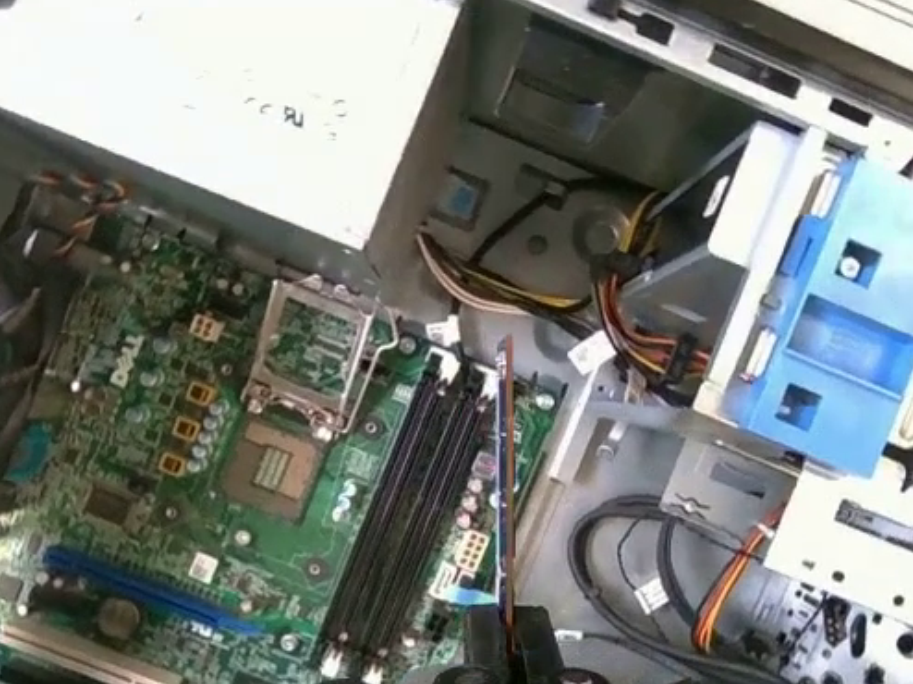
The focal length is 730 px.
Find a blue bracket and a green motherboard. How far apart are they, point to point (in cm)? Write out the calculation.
Blue bracket: at (858, 283), depth ≈ 20.7 cm
Green motherboard: at (209, 500), depth ≈ 35.4 cm
Gap in the image plane ≈ 24.7 cm
Depth gap = 35.4 - 20.7 = 14.7 cm
Total distance = sqrt(gap in the image plane^2 + depth gap^2) = sqrt(24.7^2 + 14.7^2) = 28.7 cm
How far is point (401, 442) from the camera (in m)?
0.349
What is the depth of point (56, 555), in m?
0.345
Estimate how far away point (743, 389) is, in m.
0.212
